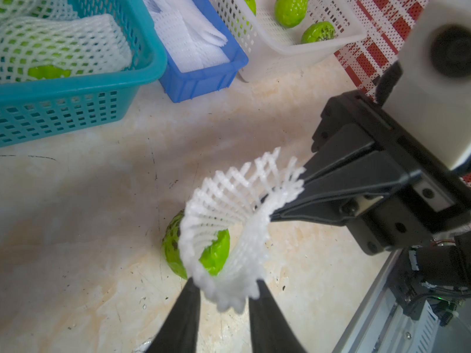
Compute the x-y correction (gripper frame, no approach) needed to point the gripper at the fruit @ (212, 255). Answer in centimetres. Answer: left by 1.0 cm / down by 5.9 cm
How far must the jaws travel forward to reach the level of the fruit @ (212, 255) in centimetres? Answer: 7.1 cm
